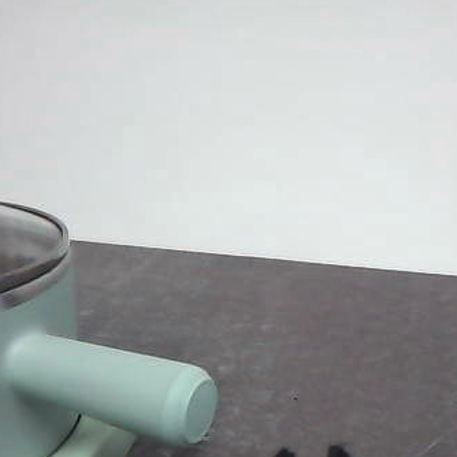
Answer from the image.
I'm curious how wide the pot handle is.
0.028 m.
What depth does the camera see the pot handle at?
0.227 m.
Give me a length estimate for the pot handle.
0.086 m.
